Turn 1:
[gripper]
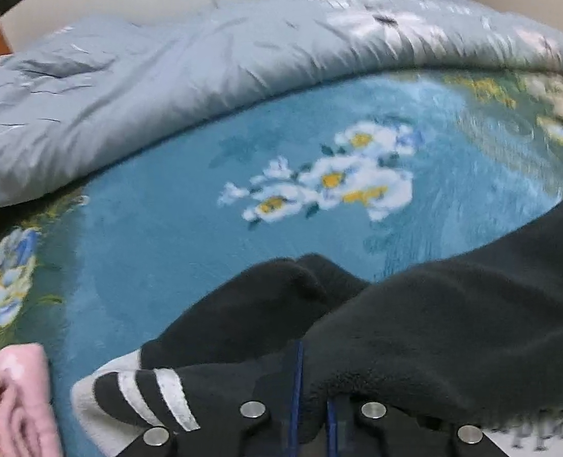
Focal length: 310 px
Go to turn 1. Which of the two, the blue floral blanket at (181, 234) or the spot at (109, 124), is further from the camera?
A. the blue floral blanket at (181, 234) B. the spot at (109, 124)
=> B. the spot at (109, 124)
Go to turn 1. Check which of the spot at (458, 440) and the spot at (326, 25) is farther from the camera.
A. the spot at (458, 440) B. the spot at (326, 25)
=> B. the spot at (326, 25)
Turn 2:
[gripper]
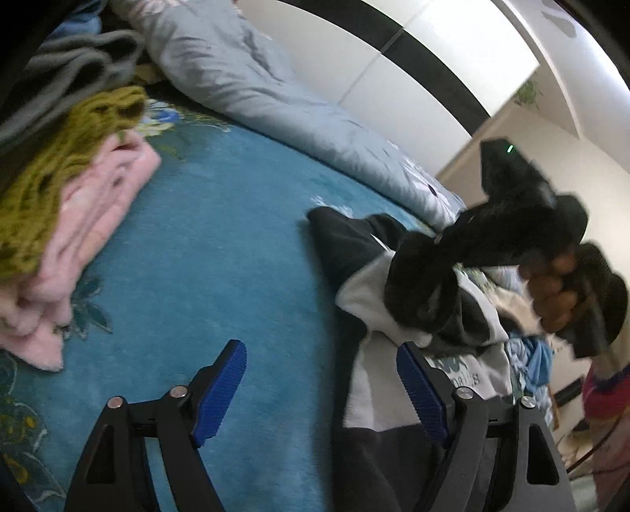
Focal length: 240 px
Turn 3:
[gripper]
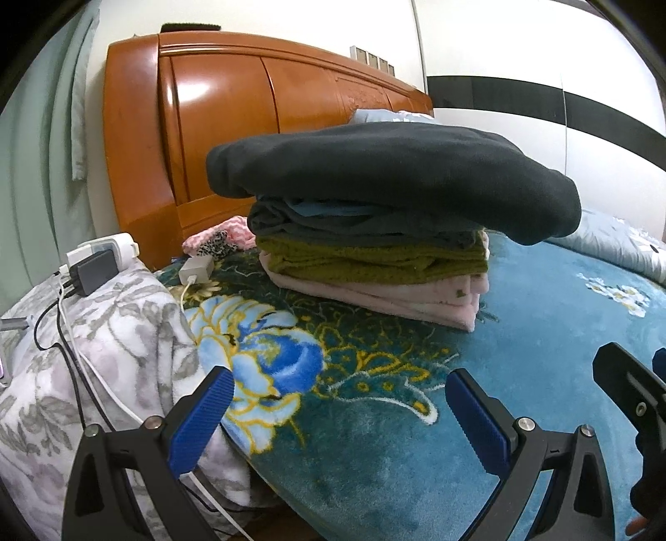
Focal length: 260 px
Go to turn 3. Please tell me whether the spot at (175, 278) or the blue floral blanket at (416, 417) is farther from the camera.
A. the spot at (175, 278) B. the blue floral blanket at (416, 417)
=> A. the spot at (175, 278)
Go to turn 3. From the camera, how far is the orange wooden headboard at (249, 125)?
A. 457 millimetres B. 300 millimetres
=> A. 457 millimetres
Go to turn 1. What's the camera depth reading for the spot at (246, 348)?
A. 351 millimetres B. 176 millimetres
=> B. 176 millimetres
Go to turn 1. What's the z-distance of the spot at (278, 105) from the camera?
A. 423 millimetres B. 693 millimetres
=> A. 423 millimetres
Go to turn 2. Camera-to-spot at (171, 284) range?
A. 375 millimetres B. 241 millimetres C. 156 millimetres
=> C. 156 millimetres
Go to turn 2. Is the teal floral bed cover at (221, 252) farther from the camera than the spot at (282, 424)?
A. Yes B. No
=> A. Yes
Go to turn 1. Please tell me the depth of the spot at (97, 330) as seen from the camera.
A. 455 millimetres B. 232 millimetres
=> B. 232 millimetres
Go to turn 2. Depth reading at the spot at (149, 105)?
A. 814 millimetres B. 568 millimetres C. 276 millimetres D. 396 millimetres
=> C. 276 millimetres
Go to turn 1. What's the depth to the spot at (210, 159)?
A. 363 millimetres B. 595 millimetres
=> A. 363 millimetres
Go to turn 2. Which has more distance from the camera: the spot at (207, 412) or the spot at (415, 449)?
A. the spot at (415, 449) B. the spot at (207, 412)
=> A. the spot at (415, 449)
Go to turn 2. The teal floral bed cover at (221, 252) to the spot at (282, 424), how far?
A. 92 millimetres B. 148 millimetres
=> B. 148 millimetres
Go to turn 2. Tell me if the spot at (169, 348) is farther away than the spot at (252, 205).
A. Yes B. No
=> B. No
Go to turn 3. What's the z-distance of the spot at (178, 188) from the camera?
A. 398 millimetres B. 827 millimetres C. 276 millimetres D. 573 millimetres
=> A. 398 millimetres
